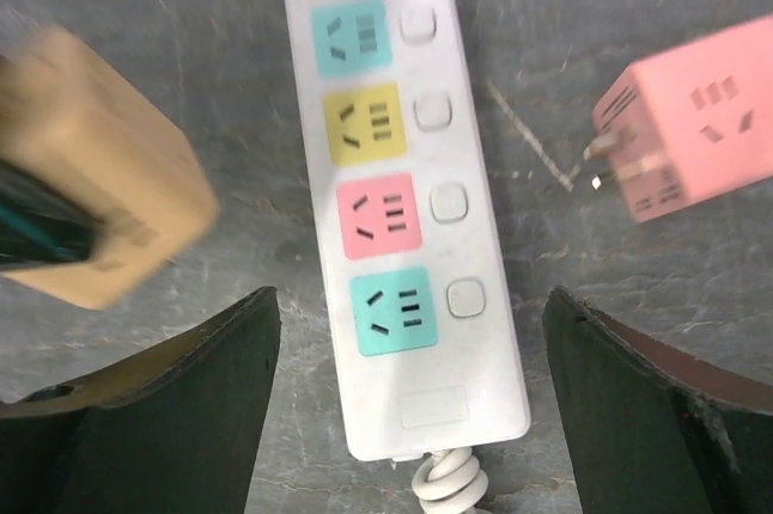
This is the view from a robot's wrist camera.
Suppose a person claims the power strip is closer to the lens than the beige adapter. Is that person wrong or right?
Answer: wrong
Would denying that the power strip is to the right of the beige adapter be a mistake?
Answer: yes
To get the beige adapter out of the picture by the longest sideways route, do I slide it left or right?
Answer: right
